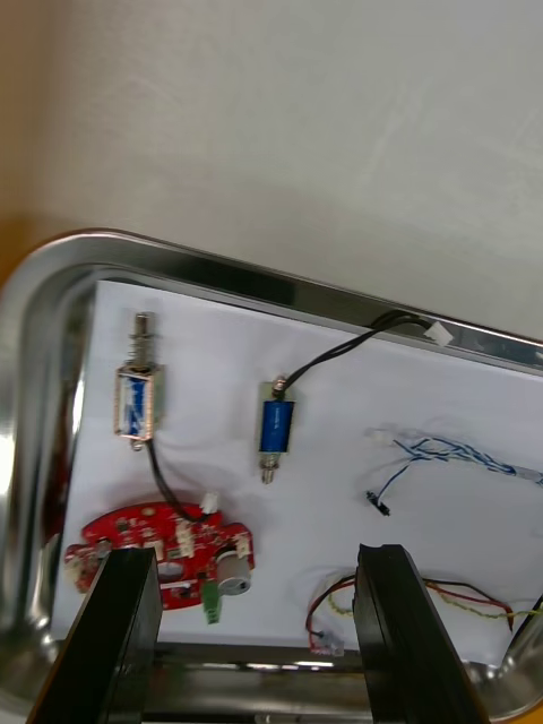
Q: Check if the spot at pixel (209,705) is closer to camera than the spot at pixel (467,63). True or false?
A: False
Q: Which is the closer of the two, the spot at pixel (489,608) or the spot at pixel (474,308)?
A: The spot at pixel (474,308)
Q: How far apart, point to point, are the spot at pixel (474,308) and the spot at pixel (467,63)? [centimetres]
A: Roughly 9.8 centimeters
Q: Could you estimate how much farther the spot at pixel (353,475) is from the camera than the spot at pixel (290,258)? [centimetres]
A: Roughly 4.5 centimeters
Q: I'd like the distance from the camera to the spot at pixel (92,317). [centimetres]
A: Roughly 17.7 centimeters
